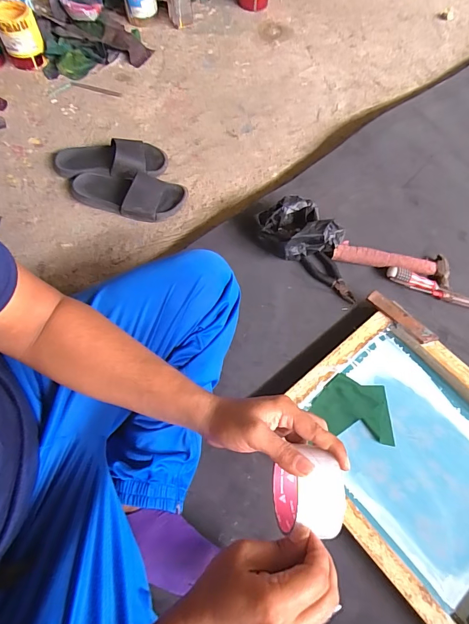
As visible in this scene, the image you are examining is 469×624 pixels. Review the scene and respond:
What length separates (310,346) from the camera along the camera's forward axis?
29.34 inches

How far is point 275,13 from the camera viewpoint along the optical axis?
3.857 ft

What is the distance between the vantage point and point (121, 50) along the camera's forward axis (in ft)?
3.385

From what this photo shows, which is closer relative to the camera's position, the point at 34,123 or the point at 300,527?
the point at 300,527

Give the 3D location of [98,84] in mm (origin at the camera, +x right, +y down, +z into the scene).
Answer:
(-378, -634, 1007)

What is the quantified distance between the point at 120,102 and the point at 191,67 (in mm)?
250

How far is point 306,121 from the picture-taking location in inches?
41.09

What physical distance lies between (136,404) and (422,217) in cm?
78.5

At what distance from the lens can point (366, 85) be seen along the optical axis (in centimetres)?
111.4

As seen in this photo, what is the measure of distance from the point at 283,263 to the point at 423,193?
1.322 feet

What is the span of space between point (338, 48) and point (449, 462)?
4.001 feet

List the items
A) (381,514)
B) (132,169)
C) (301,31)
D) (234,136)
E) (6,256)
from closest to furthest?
1. (6,256)
2. (381,514)
3. (132,169)
4. (234,136)
5. (301,31)

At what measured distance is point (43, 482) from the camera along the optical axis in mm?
460

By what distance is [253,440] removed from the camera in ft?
1.192

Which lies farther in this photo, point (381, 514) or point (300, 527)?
point (381, 514)

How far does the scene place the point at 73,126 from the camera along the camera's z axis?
3.100 feet

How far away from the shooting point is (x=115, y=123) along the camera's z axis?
3.145 ft

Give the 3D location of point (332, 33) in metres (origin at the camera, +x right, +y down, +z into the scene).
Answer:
(0.319, -0.912, 1.181)

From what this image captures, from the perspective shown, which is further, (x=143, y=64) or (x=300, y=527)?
(x=143, y=64)

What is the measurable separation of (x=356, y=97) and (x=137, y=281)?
0.923 meters

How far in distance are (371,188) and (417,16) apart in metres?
0.838

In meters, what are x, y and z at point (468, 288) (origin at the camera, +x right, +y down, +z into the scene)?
(0.521, -0.052, 0.829)

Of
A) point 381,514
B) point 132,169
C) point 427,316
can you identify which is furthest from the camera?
point 132,169
